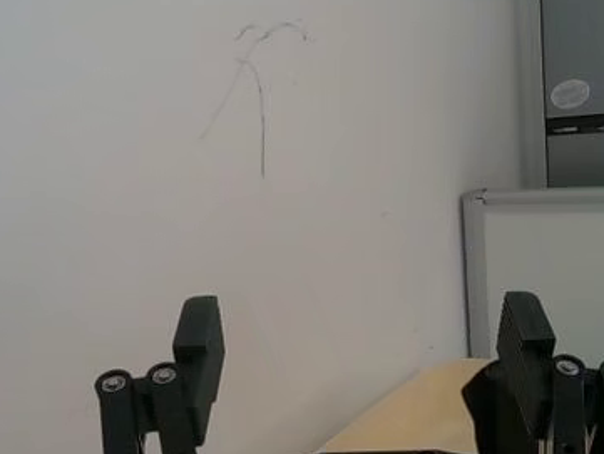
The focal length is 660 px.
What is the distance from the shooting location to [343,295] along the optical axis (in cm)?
74.3

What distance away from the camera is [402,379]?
850 millimetres

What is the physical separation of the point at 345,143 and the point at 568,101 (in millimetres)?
548

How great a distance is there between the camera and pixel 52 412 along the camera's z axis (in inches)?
18.48

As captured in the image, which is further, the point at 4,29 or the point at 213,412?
the point at 213,412

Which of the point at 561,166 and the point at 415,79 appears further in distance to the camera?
the point at 561,166

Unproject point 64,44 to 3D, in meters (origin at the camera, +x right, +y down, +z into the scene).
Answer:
(-0.163, -0.125, 0.472)

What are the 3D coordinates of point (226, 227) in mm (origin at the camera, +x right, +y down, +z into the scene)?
(-66, 0, 600)

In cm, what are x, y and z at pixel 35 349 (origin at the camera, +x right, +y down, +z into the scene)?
(-18.0, 8.3, 45.9)

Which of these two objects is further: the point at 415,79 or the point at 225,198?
the point at 415,79

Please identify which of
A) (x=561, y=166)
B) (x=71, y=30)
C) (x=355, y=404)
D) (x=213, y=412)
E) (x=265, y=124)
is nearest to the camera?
(x=71, y=30)

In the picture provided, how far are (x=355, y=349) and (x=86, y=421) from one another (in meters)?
0.35

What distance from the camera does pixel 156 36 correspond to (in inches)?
21.02

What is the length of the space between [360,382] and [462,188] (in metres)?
0.35

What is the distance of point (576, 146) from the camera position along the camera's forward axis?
1.10 m

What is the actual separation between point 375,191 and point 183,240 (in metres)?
0.30

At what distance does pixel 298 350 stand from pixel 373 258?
16.8cm

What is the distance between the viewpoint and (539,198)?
90.3 cm

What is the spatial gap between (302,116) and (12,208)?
0.32 metres

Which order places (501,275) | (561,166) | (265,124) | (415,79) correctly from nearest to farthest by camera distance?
(265,124) < (415,79) < (501,275) < (561,166)

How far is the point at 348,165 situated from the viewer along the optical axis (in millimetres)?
748

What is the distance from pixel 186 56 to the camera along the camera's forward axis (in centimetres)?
55.9

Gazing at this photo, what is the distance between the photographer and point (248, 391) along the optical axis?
2.049ft
